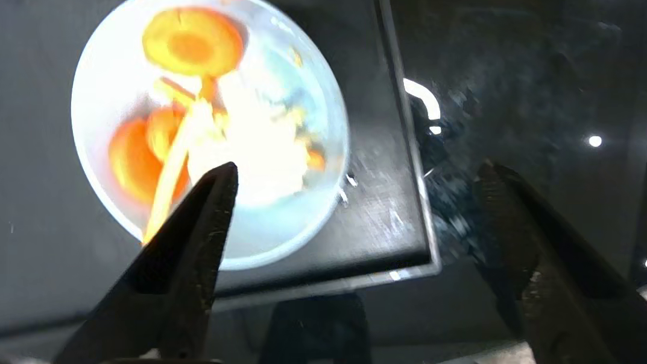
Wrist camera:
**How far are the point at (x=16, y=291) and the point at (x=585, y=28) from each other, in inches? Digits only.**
15.0

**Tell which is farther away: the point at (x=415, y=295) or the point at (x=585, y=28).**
point at (x=415, y=295)

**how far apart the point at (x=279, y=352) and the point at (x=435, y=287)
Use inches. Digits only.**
4.5

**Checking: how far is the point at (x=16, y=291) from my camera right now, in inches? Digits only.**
10.5

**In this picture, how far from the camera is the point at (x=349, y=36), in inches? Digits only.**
7.8

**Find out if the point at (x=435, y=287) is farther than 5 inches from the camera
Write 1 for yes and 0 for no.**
1

